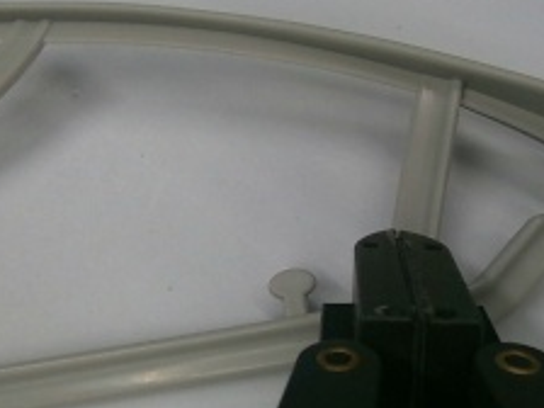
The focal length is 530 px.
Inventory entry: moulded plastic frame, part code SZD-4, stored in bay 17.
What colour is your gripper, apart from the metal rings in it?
Black

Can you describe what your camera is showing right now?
A black gripper is in front of a grey plastic frame with a curved rim, straight struts and a small round-ended tab, over a pale surface.

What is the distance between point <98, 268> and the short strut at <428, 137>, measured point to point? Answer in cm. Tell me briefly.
Taking depth into account, point <98, 268> and the short strut at <428, 137> are 8.5cm apart.

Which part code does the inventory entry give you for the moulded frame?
The part code is SZD-4.

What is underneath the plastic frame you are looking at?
A plain, pale surface

